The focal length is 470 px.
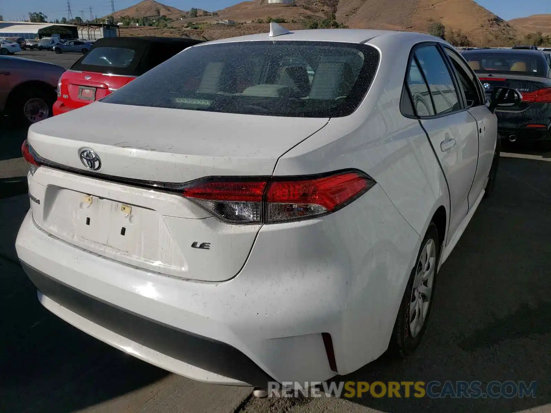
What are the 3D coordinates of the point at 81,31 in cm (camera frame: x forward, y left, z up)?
(7400, 3027, 2726)

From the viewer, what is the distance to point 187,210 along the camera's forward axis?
64.6 inches

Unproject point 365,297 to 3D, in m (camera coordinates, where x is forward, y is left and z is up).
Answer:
(1.75, -0.33, -0.34)

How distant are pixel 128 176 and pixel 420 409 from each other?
5.40 feet

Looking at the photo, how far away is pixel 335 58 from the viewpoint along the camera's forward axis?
239 centimetres

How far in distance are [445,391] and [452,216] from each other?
40.6 inches

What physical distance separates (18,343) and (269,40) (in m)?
2.20

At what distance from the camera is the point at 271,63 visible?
2.50 metres

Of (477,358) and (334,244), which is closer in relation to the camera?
(334,244)

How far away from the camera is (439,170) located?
2424 mm

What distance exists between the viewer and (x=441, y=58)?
314 centimetres

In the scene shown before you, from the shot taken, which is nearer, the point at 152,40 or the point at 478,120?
the point at 478,120

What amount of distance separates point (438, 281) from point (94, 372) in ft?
7.58

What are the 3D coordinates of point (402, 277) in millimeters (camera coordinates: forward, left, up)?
(1955, -522, -294)

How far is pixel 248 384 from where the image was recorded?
1773mm

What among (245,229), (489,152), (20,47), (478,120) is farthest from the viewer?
(20,47)

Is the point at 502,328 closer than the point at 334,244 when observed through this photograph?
No

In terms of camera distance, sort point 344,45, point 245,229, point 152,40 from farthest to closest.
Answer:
point 152,40
point 344,45
point 245,229

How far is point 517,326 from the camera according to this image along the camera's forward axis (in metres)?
2.83

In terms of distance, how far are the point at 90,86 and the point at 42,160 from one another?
4.65 meters

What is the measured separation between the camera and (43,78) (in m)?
8.26

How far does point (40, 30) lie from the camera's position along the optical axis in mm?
73125

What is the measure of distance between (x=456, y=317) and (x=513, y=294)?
59 cm
